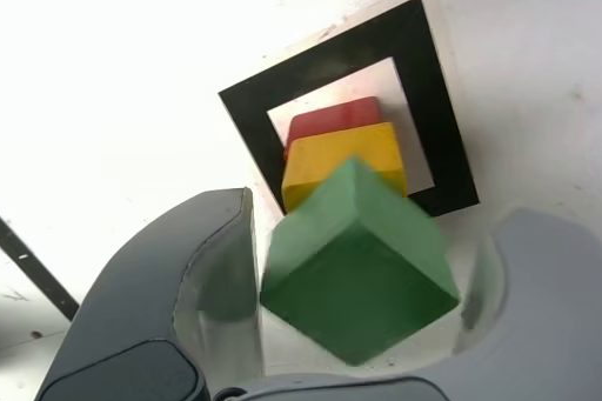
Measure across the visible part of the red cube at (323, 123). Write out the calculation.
Real span: about 4.3 cm
Endpoints: (287, 135), (379, 105)
Apparent span = sqrt((379 - 287)^2 + (135 - 105)^2) = 97 px
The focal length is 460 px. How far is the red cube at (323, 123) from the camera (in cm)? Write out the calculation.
Depth = focal length * real span / apparent span = 460 * 4.3 / 97 = 20.4 cm
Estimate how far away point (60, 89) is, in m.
0.23
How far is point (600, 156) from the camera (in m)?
0.21
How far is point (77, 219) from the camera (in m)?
0.28
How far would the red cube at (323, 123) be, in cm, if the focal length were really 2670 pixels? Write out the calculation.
Depth = focal length * real span / apparent span = 2670 * 4.3 / 97 = 118.4 cm
